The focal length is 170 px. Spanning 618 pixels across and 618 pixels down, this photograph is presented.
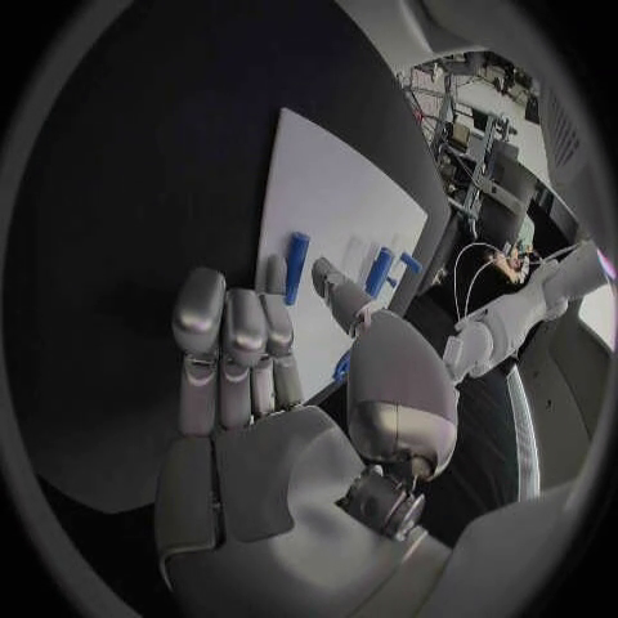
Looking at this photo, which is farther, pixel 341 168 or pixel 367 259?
pixel 367 259

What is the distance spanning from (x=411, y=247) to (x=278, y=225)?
0.338m

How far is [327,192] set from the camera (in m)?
0.134

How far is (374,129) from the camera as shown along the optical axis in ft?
0.410

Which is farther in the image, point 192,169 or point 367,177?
point 367,177

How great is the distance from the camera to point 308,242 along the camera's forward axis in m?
0.128

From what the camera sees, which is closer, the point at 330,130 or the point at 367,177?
the point at 330,130

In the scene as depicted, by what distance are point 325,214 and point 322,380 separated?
0.997 feet

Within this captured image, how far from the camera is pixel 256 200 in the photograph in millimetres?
108

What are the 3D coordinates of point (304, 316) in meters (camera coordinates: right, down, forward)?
(0.000, 0.008, 0.204)

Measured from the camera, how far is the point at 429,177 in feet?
0.790

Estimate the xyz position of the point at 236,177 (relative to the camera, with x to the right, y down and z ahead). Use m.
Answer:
(-0.043, -0.066, 0.091)

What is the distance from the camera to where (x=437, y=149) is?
2.689 feet

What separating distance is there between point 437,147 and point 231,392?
1548 mm

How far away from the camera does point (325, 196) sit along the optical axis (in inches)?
5.30

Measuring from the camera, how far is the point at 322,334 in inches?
9.97

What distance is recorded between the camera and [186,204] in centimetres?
8.1

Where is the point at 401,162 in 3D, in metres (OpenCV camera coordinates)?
(0.125, -0.151, 0.173)

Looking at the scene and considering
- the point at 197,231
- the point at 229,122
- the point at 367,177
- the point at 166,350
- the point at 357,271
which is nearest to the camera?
the point at 229,122

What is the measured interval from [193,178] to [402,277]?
0.464 meters

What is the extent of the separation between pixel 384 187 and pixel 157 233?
22.3 centimetres

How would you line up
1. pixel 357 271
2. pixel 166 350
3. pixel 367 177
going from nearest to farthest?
pixel 166 350
pixel 367 177
pixel 357 271

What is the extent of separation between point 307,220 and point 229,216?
0.207 ft
